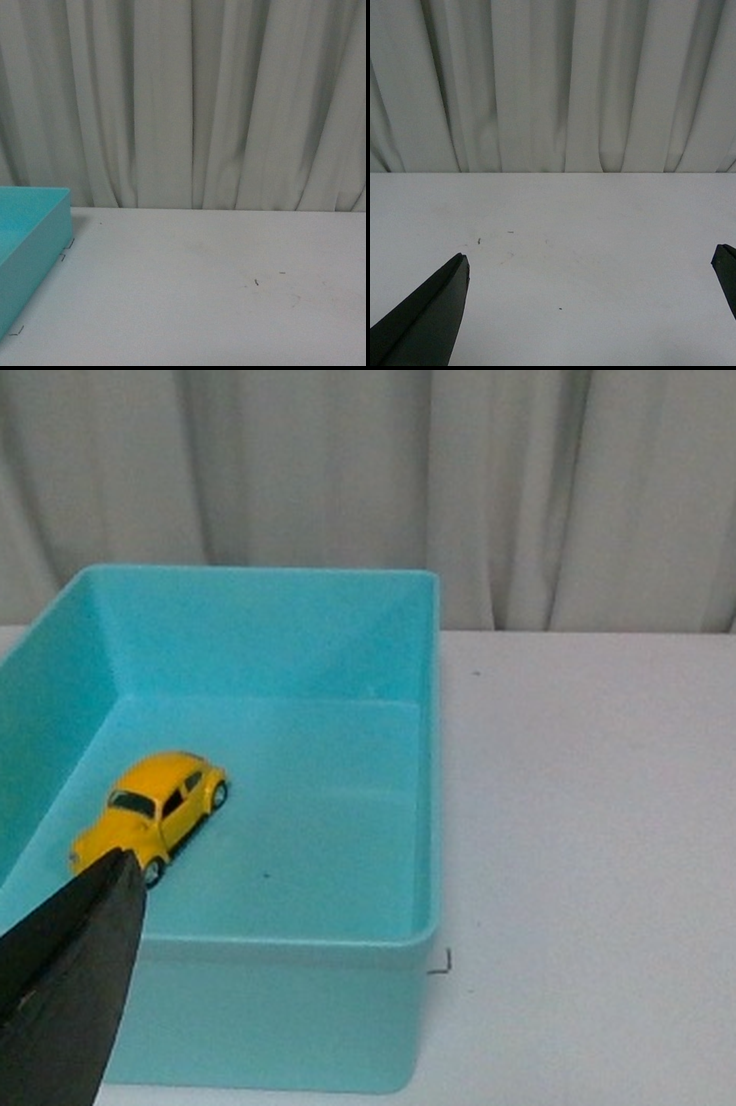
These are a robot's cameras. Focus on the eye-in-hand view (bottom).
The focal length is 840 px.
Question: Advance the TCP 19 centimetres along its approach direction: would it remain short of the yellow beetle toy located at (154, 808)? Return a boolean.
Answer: True

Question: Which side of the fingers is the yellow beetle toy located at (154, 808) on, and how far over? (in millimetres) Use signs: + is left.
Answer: 129

